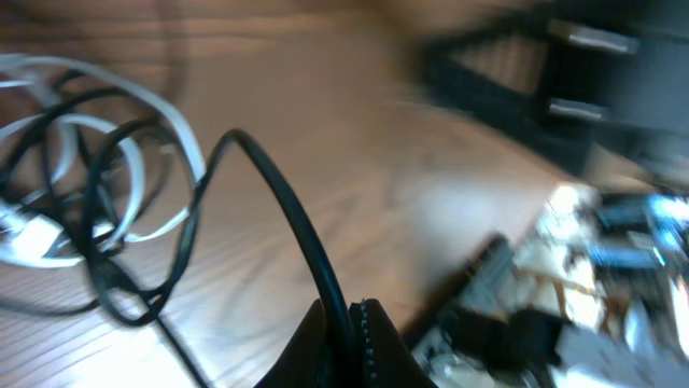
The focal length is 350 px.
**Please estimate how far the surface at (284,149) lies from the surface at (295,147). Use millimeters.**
About 12 millimeters.

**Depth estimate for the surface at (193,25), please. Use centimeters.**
About 29.0 centimeters.

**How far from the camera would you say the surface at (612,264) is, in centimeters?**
About 256.2 centimeters.

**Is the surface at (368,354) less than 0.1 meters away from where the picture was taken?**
Yes.

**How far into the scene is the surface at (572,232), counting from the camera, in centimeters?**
About 295.3 centimeters.

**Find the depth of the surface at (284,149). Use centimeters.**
About 34.6 centimeters.

